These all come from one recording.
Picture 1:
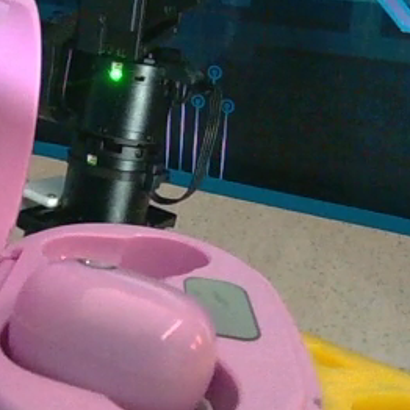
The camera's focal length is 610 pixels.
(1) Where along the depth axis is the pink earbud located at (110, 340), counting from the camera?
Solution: About 6 cm from the camera.
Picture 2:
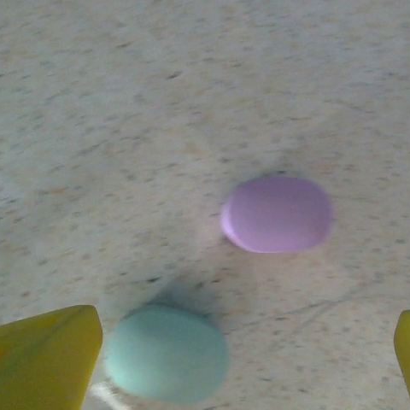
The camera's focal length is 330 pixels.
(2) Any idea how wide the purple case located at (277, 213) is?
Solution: Probably around 4 cm.
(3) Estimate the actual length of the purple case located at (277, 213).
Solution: 6 cm end to end.
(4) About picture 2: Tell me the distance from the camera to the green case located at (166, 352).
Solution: The camera is 15 cm from the green case located at (166, 352).
